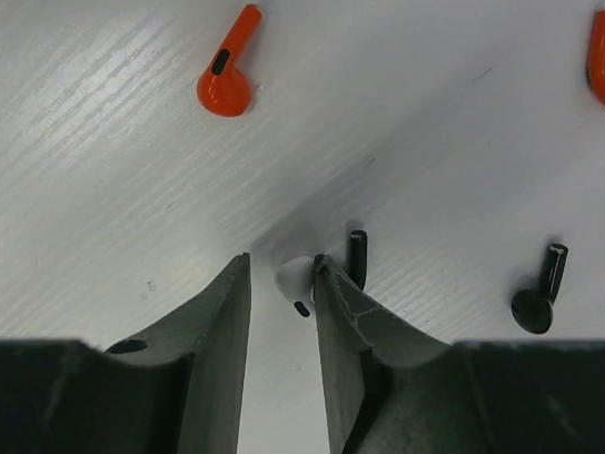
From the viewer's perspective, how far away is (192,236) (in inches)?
5.98

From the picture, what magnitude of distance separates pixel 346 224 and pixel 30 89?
0.111 metres

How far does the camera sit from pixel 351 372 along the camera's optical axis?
69mm

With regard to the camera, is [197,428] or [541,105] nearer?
[197,428]

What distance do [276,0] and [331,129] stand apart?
0.137 ft

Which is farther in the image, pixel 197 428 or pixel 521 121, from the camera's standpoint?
pixel 521 121

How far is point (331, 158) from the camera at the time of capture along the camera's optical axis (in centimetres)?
14.4

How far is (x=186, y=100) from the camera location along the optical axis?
135mm

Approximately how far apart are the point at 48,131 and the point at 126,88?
0.030 metres

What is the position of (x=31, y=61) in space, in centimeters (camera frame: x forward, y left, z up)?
(12.8, 8.4, 5.1)

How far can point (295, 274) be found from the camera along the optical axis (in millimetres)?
155

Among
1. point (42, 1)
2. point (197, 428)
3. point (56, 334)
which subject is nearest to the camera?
point (197, 428)

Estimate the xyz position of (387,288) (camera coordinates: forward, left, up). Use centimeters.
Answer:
(16.2, -3.1, -2.3)

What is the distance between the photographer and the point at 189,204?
0.147 metres

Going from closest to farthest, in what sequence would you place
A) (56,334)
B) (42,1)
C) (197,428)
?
(197,428) → (42,1) → (56,334)

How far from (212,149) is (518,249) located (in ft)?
0.373

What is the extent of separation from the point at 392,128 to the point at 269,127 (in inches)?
1.56

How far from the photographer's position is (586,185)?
0.150 meters

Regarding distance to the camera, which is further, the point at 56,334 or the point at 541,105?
the point at 56,334

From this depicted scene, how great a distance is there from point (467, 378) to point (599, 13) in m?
0.141

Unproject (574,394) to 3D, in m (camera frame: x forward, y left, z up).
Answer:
(0.033, -0.020, -0.013)

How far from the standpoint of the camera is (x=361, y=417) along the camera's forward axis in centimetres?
6.3

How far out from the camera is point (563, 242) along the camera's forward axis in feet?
0.519
